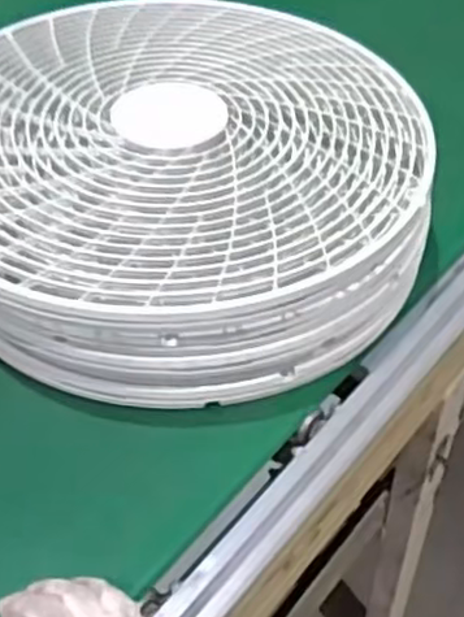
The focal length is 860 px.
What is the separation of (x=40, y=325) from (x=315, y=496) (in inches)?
9.75

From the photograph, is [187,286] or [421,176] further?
[421,176]

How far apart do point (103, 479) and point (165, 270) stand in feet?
0.60

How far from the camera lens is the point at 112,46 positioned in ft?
2.79

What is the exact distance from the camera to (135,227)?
2.237 feet

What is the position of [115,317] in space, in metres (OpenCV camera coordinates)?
(-0.084, 0.008, 0.645)

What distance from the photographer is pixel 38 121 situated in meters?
0.78

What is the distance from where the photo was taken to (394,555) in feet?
3.57

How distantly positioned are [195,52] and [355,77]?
0.15 meters

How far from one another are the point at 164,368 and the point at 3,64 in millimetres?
338

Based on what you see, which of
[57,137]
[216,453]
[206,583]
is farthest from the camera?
[57,137]

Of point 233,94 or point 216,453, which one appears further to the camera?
point 233,94

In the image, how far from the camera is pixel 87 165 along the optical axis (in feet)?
2.41

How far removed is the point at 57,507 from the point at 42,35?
459mm

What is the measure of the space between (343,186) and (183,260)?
0.16 m

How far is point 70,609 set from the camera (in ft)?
1.82

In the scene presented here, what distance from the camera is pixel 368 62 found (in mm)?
852

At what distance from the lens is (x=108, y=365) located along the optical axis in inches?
27.40

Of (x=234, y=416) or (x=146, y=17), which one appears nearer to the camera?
(x=234, y=416)

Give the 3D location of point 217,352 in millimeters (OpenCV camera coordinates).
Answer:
(-10, 34, 665)

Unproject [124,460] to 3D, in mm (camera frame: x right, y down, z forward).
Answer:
(-87, 124, 705)

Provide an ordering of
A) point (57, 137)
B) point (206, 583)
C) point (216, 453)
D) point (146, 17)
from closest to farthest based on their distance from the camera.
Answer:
point (206, 583), point (216, 453), point (57, 137), point (146, 17)

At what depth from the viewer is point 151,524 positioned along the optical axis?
2.156ft
